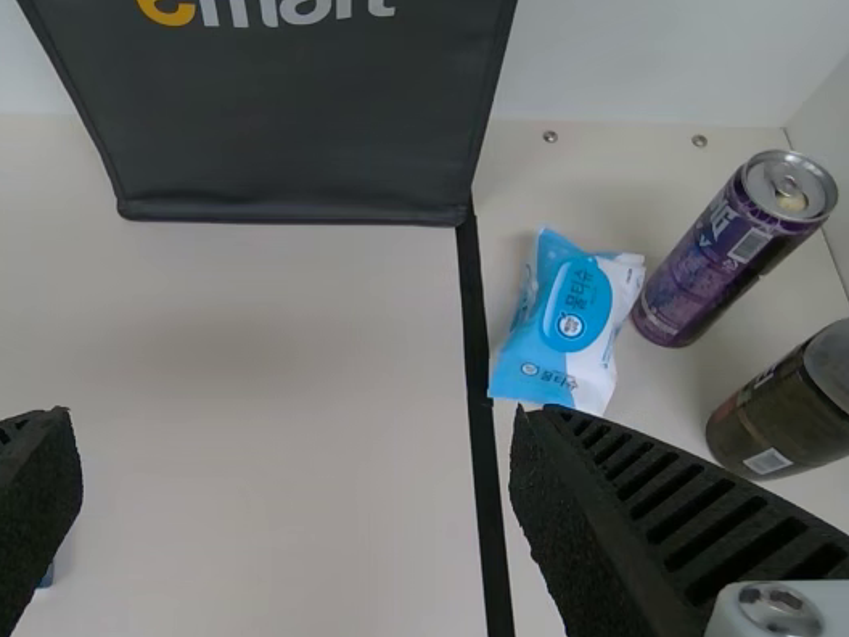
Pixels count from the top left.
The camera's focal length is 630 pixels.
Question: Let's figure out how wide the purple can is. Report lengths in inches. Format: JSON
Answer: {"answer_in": 2.1}

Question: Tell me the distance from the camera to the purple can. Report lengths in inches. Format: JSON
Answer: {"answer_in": 14.7}

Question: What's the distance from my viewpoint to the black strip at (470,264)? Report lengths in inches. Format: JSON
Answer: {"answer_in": 20.9}

